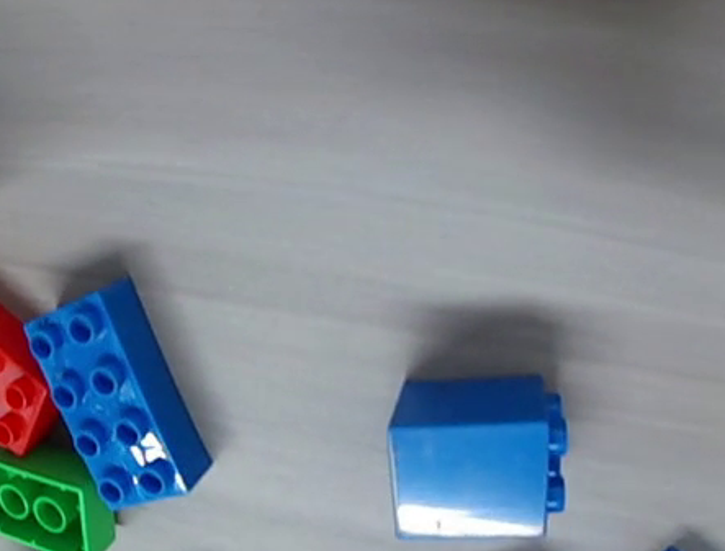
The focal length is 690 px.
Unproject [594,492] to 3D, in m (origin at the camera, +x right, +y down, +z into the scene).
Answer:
(0.068, 0.061, 0.184)

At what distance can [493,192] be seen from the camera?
0.173 m

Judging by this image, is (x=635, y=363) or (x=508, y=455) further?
(x=635, y=363)

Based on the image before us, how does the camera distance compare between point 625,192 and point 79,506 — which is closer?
point 625,192

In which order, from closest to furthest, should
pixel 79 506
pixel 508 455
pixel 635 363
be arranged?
pixel 508 455 → pixel 635 363 → pixel 79 506

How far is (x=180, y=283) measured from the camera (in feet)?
0.639

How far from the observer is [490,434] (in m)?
0.154

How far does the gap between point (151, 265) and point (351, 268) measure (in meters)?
0.059

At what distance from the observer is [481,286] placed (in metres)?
0.178

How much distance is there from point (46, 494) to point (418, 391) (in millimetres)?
124

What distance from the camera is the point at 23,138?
0.639 feet

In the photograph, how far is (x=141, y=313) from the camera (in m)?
0.196

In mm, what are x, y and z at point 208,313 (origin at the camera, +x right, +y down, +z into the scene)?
(-44, 10, 195)

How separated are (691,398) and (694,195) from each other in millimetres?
55

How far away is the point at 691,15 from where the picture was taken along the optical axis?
0.498 feet

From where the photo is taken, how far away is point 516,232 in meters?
0.174

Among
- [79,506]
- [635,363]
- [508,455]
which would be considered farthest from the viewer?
[79,506]

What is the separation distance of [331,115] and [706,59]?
100 millimetres

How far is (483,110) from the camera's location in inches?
6.63

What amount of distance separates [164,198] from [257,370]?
0.183 ft

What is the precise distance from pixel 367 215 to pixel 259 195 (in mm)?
30

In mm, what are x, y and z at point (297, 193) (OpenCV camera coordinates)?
(-17, -22, 182)
